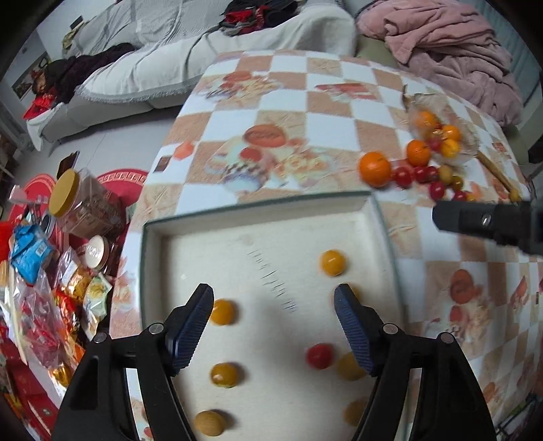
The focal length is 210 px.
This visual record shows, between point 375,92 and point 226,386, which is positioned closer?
point 226,386

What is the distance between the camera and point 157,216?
0.203m

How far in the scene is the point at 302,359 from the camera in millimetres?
149

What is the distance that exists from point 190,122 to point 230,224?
179 millimetres

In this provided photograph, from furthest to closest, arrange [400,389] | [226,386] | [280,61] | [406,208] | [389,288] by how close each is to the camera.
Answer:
[280,61] → [406,208] → [389,288] → [226,386] → [400,389]

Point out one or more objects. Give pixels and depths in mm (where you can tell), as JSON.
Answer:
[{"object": "checkered-cloth table", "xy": [288, 112], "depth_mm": 248}, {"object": "covered sofa", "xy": [163, 63]}]

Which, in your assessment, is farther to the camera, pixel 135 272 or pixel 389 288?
pixel 135 272

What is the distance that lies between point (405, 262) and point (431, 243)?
0.046m

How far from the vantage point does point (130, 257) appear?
189mm

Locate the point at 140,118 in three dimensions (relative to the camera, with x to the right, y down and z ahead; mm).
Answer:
(-918, -778, 1075)

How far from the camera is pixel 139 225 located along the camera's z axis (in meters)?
0.201

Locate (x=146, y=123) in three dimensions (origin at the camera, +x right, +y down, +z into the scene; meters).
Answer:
(-0.825, -0.700, 1.046)

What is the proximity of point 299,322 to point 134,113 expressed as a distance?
1363 millimetres

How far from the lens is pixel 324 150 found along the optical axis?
0.224m

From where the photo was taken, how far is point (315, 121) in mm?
241

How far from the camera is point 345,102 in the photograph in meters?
0.256

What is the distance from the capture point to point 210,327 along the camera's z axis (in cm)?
16.1

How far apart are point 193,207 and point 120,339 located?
0.159 metres
